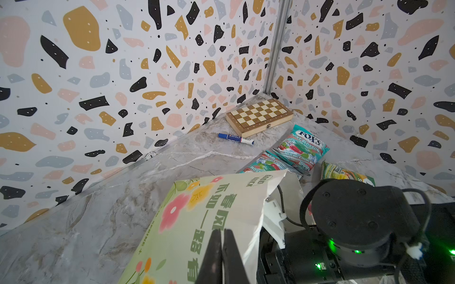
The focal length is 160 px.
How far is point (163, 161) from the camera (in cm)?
51.3
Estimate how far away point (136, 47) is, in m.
0.37
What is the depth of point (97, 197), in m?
0.43
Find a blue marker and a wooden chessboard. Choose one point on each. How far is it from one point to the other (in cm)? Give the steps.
Blue marker: at (226, 136), depth: about 57.0 cm
Wooden chessboard: at (261, 115), depth: about 61.8 cm
Offset across the image: about 15.7 cm
Depth offset = 61.8 - 57.0 = 4.8 cm
Straight-line distance = sqrt(offset across the image^2 + depth offset^2) = sqrt(15.7^2 + 4.8^2) = 16.4 cm
